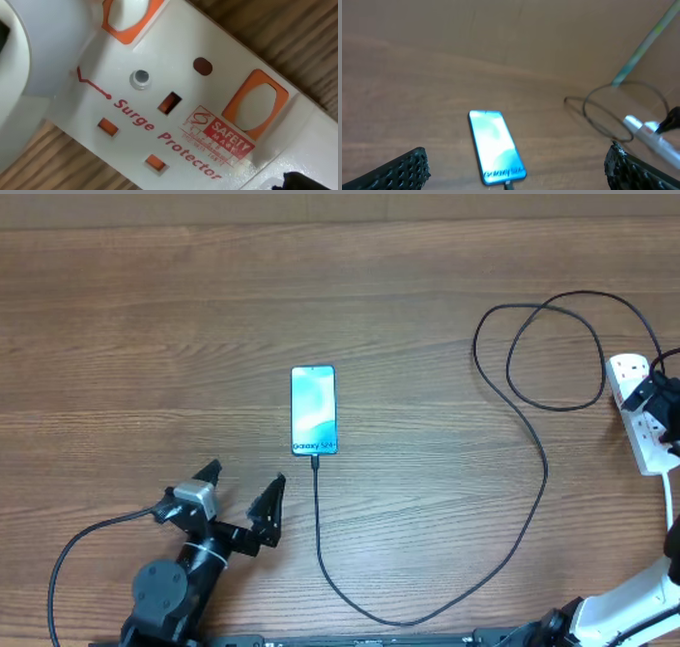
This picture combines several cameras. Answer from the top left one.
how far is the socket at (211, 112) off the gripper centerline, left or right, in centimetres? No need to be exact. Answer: 3 cm right
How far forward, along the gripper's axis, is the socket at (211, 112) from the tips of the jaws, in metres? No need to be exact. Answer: Approx. 0.02 m
